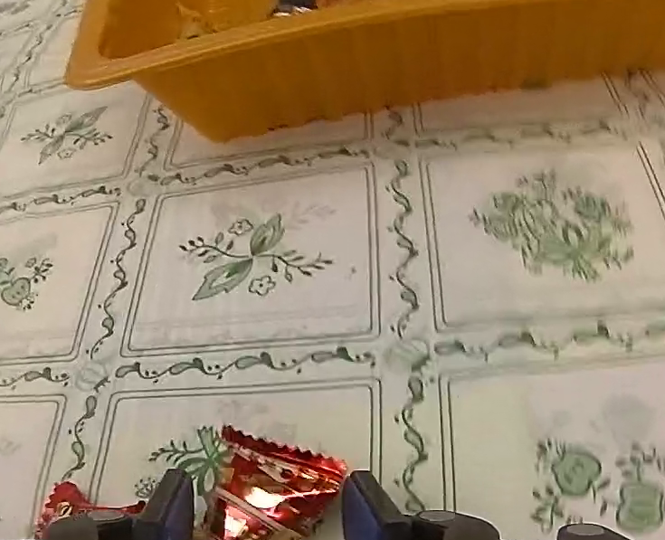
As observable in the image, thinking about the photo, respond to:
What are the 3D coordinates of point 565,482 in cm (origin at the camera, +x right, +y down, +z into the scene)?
(6.1, 5.3, 16.0)

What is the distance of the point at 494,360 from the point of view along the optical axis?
0.613 feet

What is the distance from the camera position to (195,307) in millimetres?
219

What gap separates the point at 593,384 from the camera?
0.176m

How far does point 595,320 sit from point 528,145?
0.077 metres

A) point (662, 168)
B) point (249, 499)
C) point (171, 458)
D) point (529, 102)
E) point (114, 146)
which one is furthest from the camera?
point (114, 146)

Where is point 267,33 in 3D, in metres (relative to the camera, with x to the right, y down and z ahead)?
(-0.019, -0.074, 0.202)

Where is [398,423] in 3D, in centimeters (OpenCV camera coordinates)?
(1.8, 4.1, 18.0)

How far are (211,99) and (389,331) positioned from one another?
0.109m

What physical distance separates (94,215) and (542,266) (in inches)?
6.67

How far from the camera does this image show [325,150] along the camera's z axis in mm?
254

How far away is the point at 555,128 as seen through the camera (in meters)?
0.240

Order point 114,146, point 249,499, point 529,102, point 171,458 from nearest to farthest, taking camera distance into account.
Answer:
point 249,499 → point 171,458 → point 529,102 → point 114,146

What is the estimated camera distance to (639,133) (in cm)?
23.2

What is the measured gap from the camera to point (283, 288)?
217 mm

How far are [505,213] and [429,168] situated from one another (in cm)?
3.4

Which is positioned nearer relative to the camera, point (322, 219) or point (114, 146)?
point (322, 219)

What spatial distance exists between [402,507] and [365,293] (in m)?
0.070

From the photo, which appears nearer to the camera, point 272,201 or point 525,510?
point 525,510

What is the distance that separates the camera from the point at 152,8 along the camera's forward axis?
276 mm

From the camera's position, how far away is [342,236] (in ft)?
0.742

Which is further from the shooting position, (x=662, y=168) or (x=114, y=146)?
(x=114, y=146)

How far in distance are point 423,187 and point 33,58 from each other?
25.3 centimetres
